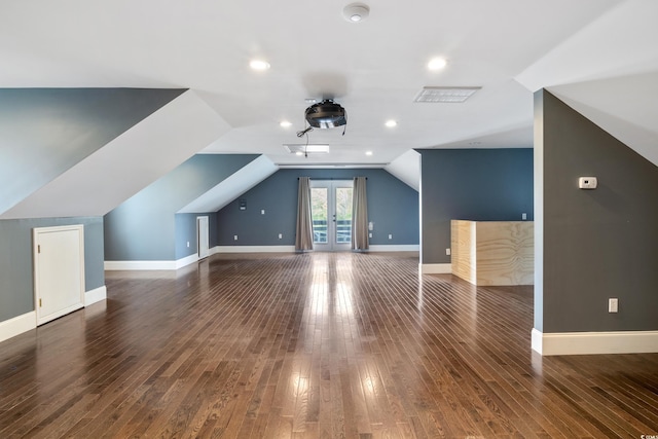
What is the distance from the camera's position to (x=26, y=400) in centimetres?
231

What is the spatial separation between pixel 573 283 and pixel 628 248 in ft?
1.92

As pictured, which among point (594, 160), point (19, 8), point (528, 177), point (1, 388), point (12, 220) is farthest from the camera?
point (528, 177)

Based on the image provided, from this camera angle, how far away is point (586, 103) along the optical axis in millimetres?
2873

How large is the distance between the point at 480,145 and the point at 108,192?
6134 mm

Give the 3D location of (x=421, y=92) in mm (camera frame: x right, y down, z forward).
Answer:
(934, -1294, 3436)

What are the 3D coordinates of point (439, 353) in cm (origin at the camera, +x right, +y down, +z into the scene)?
(99, 120, 304)

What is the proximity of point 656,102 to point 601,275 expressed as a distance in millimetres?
1460

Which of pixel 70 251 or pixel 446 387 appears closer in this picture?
pixel 446 387

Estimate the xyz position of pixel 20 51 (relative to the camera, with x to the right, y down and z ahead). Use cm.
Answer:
(-230, -125, 252)

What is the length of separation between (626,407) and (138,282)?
672cm

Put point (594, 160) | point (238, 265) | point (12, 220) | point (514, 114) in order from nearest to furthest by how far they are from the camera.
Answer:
point (594, 160) < point (12, 220) < point (514, 114) < point (238, 265)

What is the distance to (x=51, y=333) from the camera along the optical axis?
3.63m

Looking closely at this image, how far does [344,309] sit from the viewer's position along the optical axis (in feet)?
14.3

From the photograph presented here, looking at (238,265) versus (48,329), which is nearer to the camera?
(48,329)

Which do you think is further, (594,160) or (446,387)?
(594,160)

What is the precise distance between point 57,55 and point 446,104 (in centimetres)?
365

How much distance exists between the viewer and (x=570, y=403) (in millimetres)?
2236

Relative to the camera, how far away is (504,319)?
13.1 feet

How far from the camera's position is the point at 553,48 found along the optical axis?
8.11ft

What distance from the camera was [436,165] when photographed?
671 cm

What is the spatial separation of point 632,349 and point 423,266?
3.81 meters

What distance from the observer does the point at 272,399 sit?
2309 millimetres
